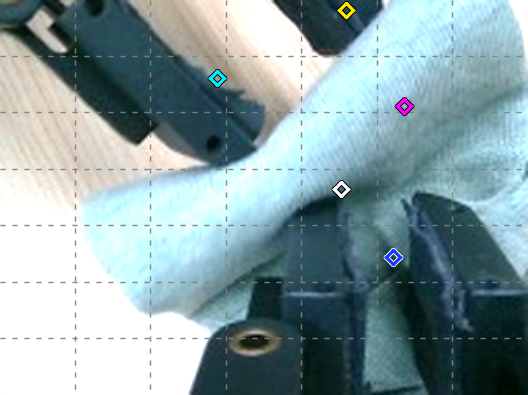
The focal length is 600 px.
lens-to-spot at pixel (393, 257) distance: 9 cm
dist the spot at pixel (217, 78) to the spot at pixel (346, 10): 5 cm
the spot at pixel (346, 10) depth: 11 cm
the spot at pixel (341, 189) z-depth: 9 cm
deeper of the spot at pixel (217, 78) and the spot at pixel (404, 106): The spot at pixel (217, 78)
